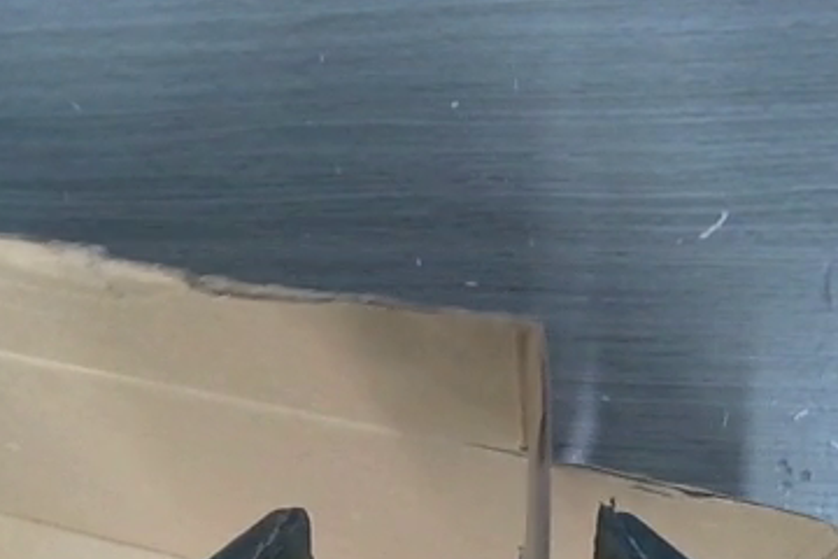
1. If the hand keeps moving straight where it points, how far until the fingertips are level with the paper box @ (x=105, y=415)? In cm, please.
6.4
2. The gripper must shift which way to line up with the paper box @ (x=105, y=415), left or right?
left
